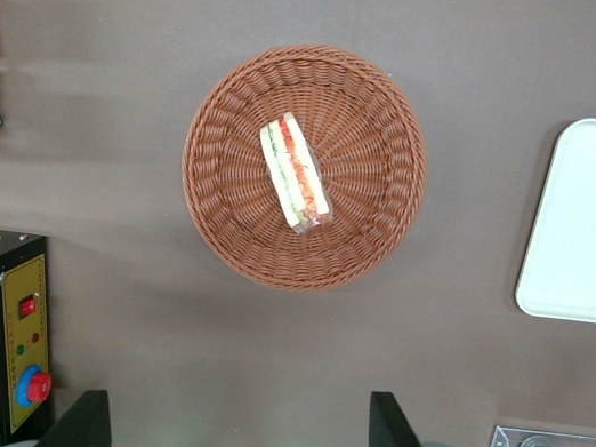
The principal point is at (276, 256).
Determine where the sandwich lies with respect to the gripper's fingertips, reporting x, y, z in centimetres with camera axes x right, y down, z forward.
Answer: (3.3, -14.3, 32.7)
